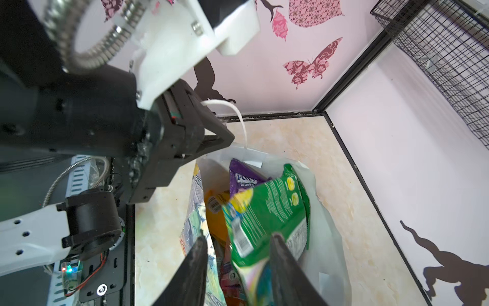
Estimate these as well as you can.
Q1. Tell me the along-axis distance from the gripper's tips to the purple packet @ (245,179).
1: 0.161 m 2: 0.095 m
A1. 1

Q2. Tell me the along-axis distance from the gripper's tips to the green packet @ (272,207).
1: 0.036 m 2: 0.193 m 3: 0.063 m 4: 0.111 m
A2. 4

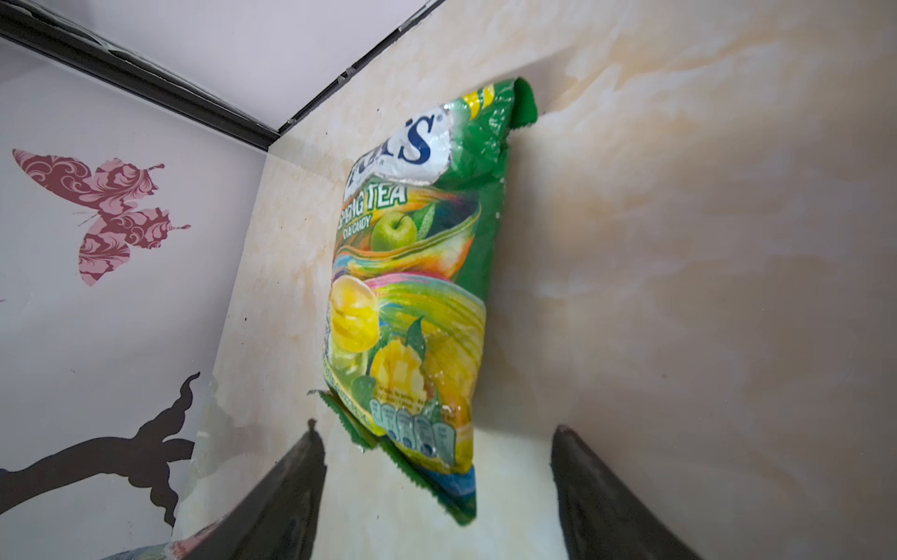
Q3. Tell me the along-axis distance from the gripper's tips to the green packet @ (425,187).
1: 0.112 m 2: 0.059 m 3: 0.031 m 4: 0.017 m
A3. 2

